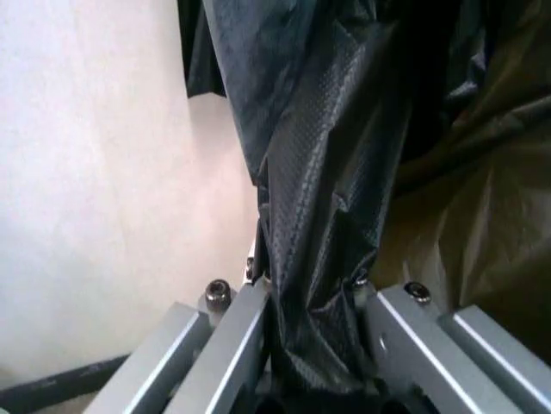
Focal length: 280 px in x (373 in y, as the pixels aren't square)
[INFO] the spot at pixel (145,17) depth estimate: 264 mm
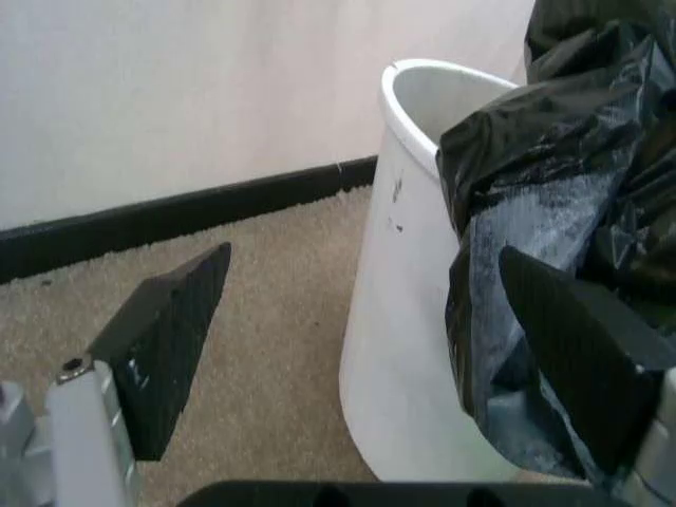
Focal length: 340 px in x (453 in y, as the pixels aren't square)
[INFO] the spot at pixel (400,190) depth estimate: 239 mm
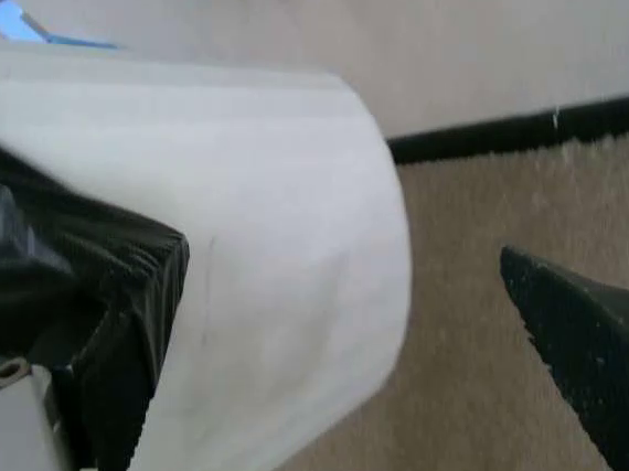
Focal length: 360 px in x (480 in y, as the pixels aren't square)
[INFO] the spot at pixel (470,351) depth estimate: 486 mm
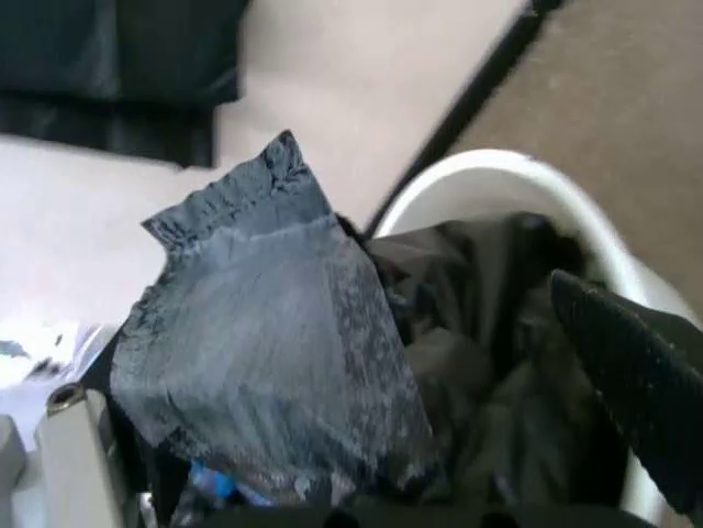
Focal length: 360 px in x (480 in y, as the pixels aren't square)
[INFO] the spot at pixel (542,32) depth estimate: 512 mm
